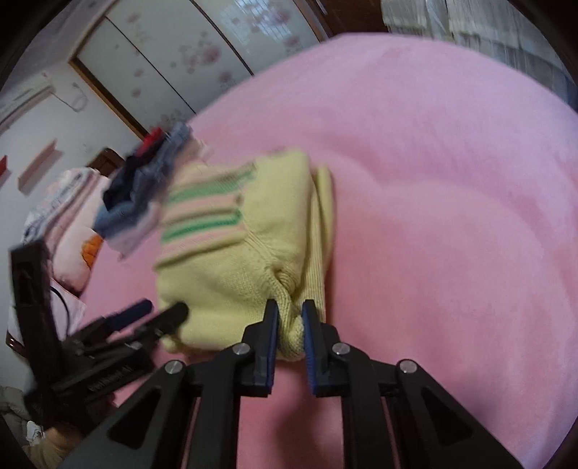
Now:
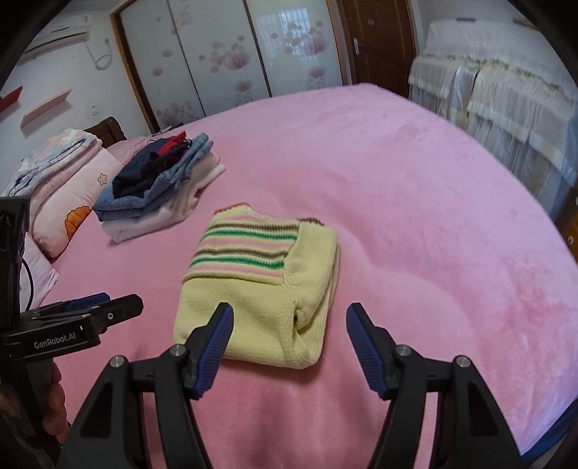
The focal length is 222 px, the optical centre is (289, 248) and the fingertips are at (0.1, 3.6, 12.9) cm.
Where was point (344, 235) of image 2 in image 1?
[337, 161]
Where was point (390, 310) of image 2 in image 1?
[419, 237]
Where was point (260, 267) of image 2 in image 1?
[219, 228]
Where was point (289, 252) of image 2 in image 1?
[245, 196]
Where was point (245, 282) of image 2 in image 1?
[208, 254]
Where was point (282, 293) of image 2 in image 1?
[251, 252]
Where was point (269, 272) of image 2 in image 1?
[229, 230]
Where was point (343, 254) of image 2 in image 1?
[338, 181]
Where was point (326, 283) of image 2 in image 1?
[304, 223]
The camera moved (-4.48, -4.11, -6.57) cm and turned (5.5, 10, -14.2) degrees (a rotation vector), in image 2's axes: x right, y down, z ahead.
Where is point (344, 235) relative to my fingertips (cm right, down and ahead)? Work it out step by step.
Match in image 1: (337, 161)
Lens distortion: too large to triangulate
Depth by eye: about 29.3 cm
Right of the camera = (x - centre x) * depth / focal length = (344 - 289) * 29.3 / 222 = 7.3 cm
Down from the camera = (y - centre y) * depth / focal length = (235 - 248) * 29.3 / 222 = -1.7 cm
From the fingertips = (right, down, depth) - fingertips = (7.3, -1.7, 29.3) - (0.1, 3.6, 12.9) = (7.2, -5.3, 16.4) cm
Between the fingers? no
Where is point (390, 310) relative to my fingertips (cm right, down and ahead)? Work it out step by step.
Match in image 1: (419, 237)
Lens distortion: too large to triangulate
Depth by eye: about 20.7 cm
Right of the camera: about 10.5 cm
Down from the camera: about 6.4 cm
From the fingertips = (right, down, depth) - fingertips = (10.5, 6.4, 20.7) - (0.1, 3.6, 12.9) = (10.4, 2.8, 7.8) cm
Between the fingers? no
